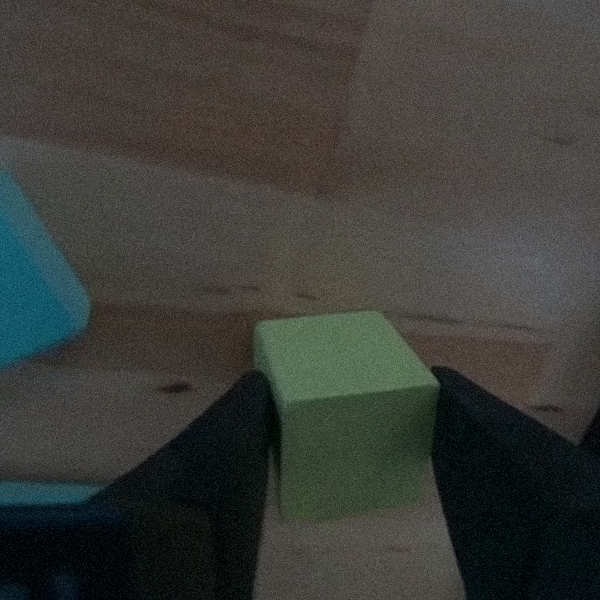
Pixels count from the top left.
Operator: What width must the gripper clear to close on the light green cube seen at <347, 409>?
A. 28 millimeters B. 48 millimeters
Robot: A.
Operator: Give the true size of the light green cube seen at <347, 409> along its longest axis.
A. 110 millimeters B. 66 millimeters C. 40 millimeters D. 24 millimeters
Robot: C.
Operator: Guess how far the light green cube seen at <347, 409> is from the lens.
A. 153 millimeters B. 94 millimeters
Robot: B.
